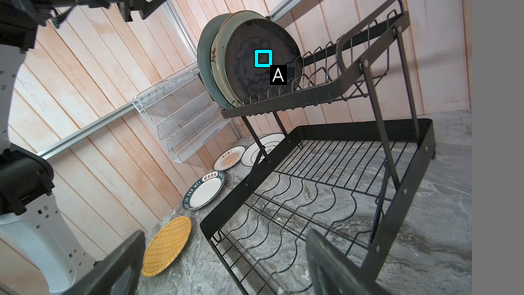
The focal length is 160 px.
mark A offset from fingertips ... 9.1cm right; 8.3cm up; 34.2cm forward
